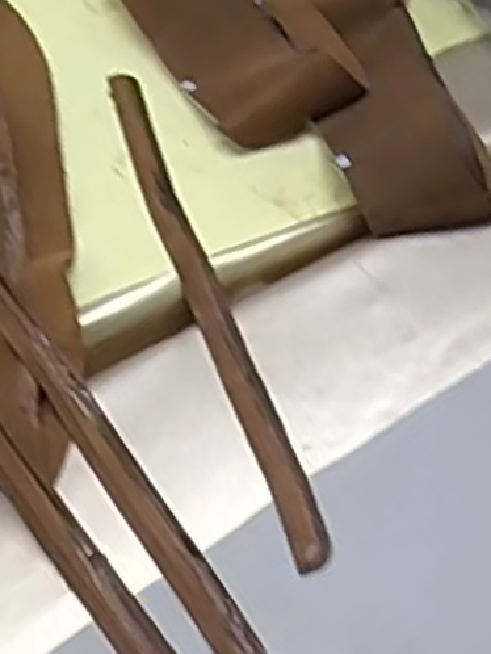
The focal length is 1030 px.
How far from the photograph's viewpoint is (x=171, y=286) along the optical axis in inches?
20.93

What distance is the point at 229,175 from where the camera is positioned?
0.57 meters

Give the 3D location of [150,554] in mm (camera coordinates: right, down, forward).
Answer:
(-40, 97, 457)

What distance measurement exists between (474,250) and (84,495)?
237mm

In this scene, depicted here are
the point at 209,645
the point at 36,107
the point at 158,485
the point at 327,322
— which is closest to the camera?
the point at 209,645

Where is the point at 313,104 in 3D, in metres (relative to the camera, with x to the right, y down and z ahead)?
(0.038, -0.125, 0.569)

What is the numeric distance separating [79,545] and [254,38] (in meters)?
0.32

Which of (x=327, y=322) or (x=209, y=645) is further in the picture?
(x=327, y=322)

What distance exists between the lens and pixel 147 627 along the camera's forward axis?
0.44m

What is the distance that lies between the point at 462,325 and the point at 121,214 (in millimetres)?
190

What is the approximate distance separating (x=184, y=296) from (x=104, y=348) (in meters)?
0.05

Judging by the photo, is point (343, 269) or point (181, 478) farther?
point (343, 269)

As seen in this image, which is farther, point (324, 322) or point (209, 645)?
point (324, 322)

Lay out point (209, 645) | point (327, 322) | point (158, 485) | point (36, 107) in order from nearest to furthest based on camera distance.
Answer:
point (209, 645) < point (158, 485) < point (327, 322) < point (36, 107)

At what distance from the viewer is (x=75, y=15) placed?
651mm

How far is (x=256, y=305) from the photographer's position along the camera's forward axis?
1.762 ft

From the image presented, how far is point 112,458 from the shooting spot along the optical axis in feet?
1.59

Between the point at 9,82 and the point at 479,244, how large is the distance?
292 millimetres

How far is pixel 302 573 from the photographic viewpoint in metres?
0.45

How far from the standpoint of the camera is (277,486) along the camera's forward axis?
47.1 centimetres

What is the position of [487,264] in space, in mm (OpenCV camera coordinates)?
(129, -33, 540)

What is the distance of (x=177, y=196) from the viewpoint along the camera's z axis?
1.850 feet

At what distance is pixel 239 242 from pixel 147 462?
129 millimetres
